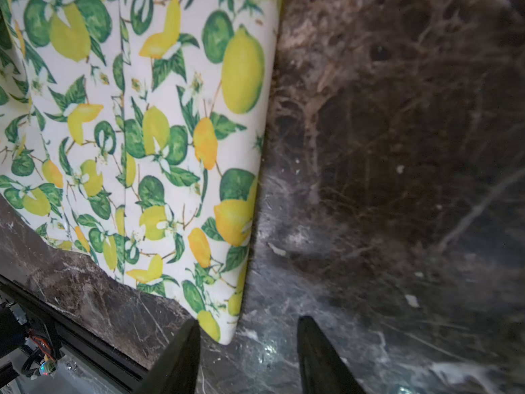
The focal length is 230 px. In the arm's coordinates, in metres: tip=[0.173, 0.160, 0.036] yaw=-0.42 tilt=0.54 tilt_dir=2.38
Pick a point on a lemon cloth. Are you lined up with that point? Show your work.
Lemon cloth: at (115, 96)
Where the gripper would land: (276, 288)
Offset right in the image ≈ -0.102 m
Offset up in the image ≈ 0.093 m
Image right, in the arm's axes = (cos(yaw), sin(yaw)) = (cos(-0.42), sin(-0.42)) = (0.913, -0.408)
Image up, in the arm's axes = (-sin(yaw), cos(yaw)) = (0.408, 0.913)
Move = offset right * image right + offset up * image up = -0.102 * (0.913, -0.408) + 0.093 * (0.408, 0.913) = (-0.055, 0.127) m
Target = tip + move = (0.173, 0.160) + (-0.055, 0.127) = (0.118, 0.287) m
Length of the move = sqrt((-0.055)^2 + 0.127^2) = 0.138 m
Lined up (within 0.02 m)? 0.138 >= 0.02, so no
